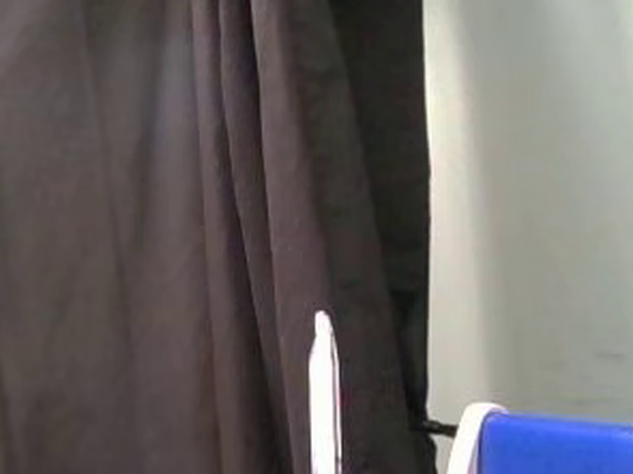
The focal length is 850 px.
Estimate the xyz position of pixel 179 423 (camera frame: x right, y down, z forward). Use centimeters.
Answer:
(-18.1, 24.6, 108.8)

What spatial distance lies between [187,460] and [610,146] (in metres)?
0.64

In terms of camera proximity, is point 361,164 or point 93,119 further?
point 93,119

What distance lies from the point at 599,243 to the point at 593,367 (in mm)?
150

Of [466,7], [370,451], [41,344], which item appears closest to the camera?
[370,451]

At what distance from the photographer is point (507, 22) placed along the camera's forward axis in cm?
114.3

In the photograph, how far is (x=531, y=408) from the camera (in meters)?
1.14

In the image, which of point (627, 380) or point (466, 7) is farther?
point (466, 7)

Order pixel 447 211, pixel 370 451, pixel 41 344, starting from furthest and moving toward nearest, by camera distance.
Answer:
pixel 447 211
pixel 41 344
pixel 370 451

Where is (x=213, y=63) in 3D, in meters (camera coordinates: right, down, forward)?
(-0.127, -0.211, 1.063)

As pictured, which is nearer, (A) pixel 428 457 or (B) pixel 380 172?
(A) pixel 428 457

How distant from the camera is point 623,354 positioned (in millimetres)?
955

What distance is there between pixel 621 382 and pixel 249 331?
429mm

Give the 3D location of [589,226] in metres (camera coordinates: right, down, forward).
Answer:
(0.316, -0.010, 1.003)

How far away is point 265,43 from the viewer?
934 millimetres

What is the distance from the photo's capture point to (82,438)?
1107 mm

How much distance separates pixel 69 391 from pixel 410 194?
0.54 meters

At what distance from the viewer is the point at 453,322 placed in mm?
1333

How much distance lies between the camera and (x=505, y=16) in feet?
3.77

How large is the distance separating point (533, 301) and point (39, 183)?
0.68 meters

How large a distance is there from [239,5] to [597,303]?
53.9cm

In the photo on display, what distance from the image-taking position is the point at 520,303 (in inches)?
45.28

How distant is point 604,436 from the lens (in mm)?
387
